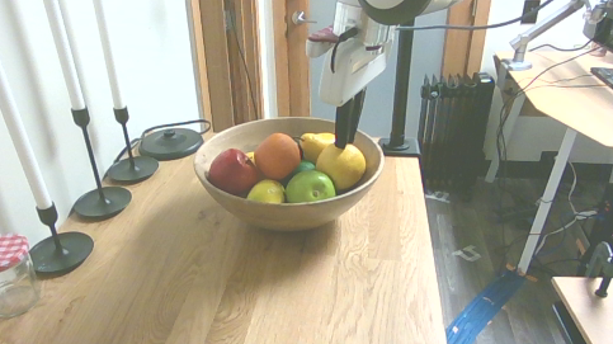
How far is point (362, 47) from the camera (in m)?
0.682
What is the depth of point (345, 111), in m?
0.745
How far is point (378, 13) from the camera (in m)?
0.559
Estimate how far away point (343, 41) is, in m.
0.647
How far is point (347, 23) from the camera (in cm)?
68.0
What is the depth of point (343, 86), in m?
0.663
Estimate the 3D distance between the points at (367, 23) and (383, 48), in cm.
12.6
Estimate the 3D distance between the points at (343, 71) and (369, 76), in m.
0.115
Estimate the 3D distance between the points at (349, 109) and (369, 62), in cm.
7.4
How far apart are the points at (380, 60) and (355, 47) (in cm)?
12.4
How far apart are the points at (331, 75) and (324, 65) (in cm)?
1.7
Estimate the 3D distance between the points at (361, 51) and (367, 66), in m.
0.052
